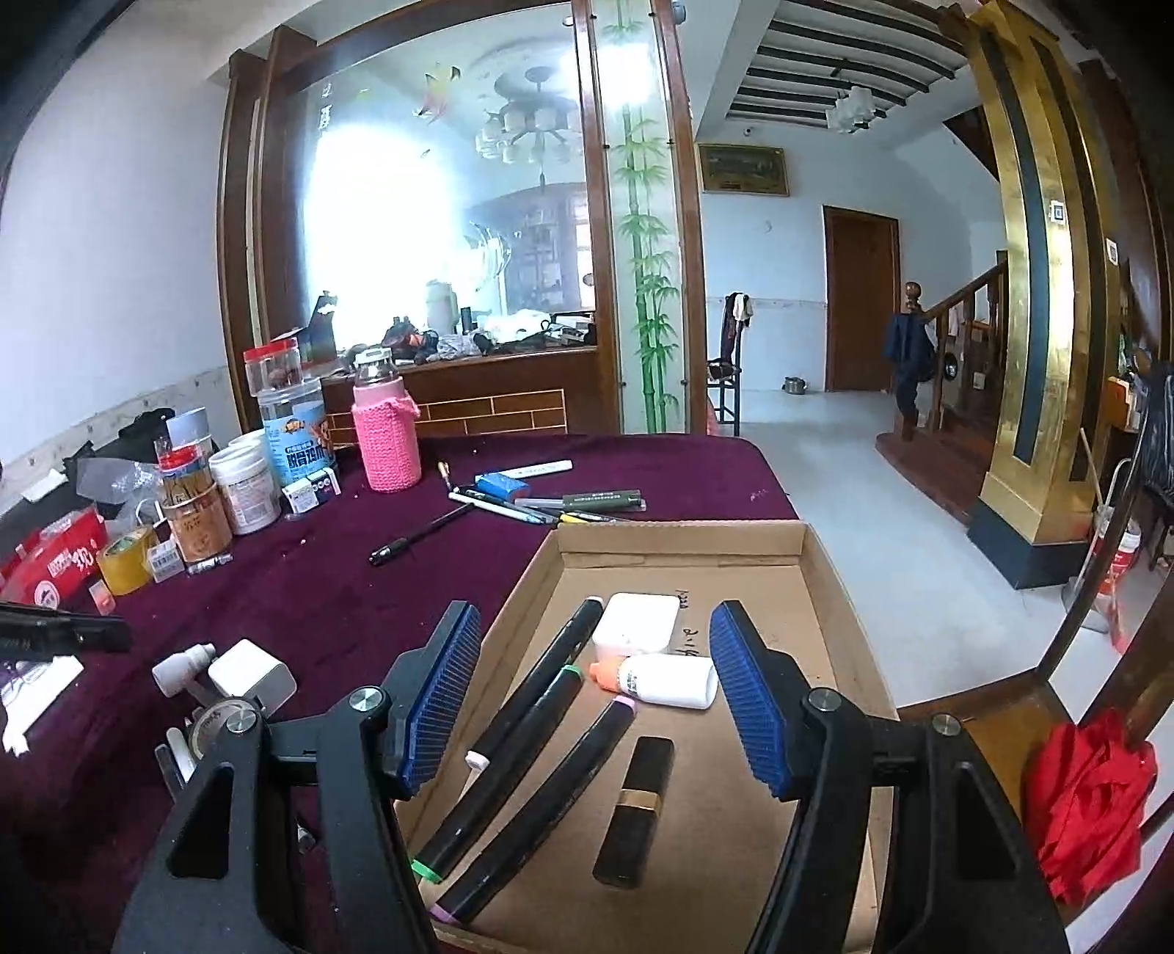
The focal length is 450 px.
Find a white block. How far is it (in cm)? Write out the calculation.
Pixel: (635, 624)
Edge pixels: (598, 624), (675, 624)
Span in the image = 675 - 598 = 77 px
Actual span: about 4.6 cm
Distance from the camera = focal length * actual span / span in the image = 450 * 4.6 / 77 = 26.9 cm
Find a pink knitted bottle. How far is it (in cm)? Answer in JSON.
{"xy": [385, 433], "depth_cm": 52.1}
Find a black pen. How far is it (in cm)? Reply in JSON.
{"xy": [396, 547], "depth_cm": 41.1}
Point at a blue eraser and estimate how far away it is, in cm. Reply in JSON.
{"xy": [502, 486], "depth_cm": 51.0}
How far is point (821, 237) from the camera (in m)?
3.665
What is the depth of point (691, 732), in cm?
20.6
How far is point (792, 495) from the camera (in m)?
2.198
